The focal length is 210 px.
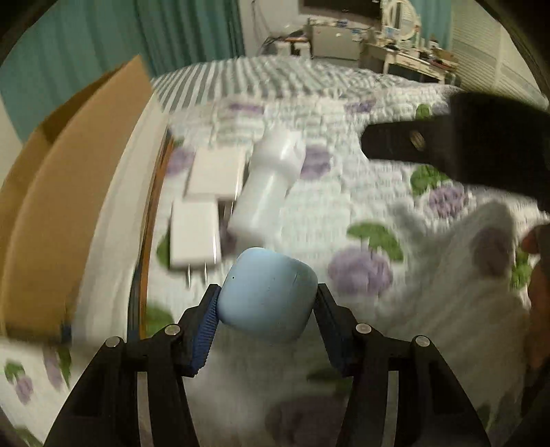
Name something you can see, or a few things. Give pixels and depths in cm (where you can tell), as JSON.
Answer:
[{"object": "open cardboard box", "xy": [62, 186]}, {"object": "white plug charger", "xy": [194, 234], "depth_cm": 15.2}, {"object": "white square adapter", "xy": [217, 174], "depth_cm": 17.2}, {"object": "light blue rounded case", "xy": [268, 292], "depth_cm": 9.9}]

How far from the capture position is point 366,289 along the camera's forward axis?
13.4 cm

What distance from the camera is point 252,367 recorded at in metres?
0.112

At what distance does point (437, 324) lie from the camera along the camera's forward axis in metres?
0.096

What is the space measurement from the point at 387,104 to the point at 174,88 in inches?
12.98

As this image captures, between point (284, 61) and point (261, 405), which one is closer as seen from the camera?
point (261, 405)

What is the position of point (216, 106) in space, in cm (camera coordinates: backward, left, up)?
(-20.8, 5.9, 15.0)

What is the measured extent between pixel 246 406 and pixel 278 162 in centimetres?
16.8

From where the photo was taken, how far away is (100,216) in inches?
3.33

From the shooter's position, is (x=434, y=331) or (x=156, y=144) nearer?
(x=434, y=331)

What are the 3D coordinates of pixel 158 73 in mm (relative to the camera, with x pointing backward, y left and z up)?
(-1442, 1078, 1620)

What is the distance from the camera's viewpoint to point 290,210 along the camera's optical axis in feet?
0.565

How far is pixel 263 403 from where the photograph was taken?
3.74 inches

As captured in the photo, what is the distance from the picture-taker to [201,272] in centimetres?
15.2

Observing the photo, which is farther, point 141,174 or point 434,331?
point 141,174

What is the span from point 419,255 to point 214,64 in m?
0.490

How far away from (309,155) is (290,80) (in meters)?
0.139

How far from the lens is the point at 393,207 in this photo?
0.157 meters
